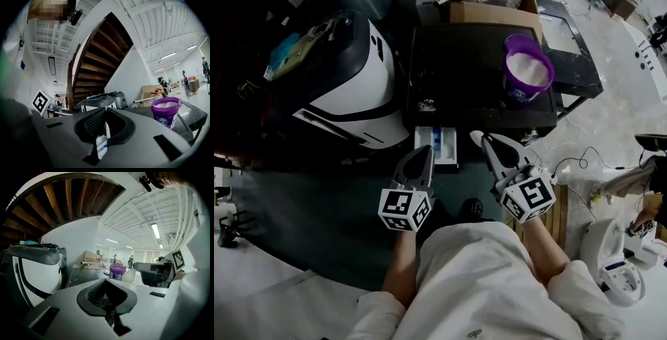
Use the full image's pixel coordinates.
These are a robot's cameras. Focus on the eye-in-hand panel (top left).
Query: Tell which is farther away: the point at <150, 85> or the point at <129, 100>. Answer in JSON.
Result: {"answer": "point at <129, 100>"}
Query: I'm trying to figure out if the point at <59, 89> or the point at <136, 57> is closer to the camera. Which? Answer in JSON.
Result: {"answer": "point at <136, 57>"}
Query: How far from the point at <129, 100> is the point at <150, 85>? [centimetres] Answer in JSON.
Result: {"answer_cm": 78}
